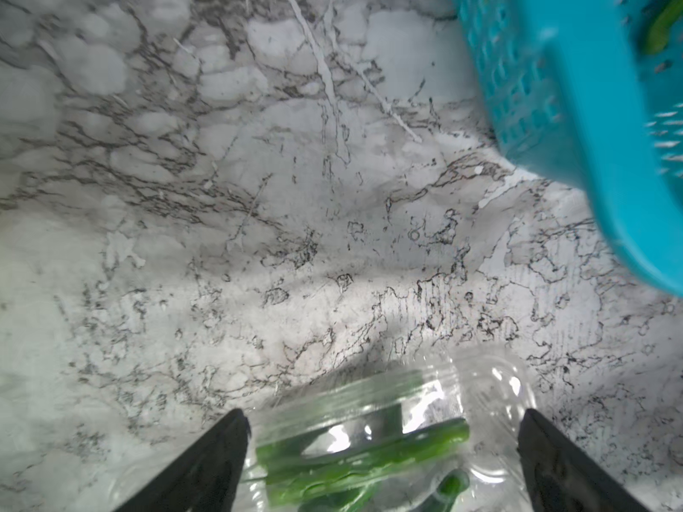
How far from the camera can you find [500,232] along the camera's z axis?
0.150 m

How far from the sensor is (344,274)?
0.159 metres

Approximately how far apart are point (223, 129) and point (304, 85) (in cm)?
4.5

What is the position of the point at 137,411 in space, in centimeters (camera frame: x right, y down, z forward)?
(-11.5, 8.4, 17.8)

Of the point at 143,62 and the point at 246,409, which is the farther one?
the point at 246,409

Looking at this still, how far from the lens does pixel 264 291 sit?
163 millimetres

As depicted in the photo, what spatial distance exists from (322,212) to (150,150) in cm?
8.9

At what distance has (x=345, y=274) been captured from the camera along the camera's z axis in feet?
0.520

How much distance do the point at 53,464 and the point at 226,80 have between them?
22.5cm

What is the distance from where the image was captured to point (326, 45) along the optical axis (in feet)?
0.471

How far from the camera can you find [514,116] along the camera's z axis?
0.109m

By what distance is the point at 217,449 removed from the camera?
8.1 centimetres

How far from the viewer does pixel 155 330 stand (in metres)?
0.170

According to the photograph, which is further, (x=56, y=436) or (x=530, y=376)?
(x=56, y=436)

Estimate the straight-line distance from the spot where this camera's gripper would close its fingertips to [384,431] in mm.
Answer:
90

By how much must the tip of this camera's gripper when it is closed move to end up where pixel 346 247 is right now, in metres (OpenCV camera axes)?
(-0.008, -0.056, 0.063)

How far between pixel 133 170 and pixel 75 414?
134 millimetres

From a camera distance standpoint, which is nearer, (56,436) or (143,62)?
(143,62)

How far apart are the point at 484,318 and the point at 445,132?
0.099 metres

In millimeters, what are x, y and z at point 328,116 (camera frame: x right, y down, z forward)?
(-6, -66, 148)

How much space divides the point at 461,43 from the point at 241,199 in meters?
0.134

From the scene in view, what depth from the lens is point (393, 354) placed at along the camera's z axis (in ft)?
0.535

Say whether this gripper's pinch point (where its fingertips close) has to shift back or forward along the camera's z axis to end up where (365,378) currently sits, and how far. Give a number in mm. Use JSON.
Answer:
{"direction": "forward", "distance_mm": 73}

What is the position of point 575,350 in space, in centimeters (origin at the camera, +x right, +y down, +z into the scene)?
(14.1, 5.3, 15.6)

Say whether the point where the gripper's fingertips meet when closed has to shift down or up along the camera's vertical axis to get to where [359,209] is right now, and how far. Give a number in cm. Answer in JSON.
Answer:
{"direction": "up", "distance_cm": 7.5}
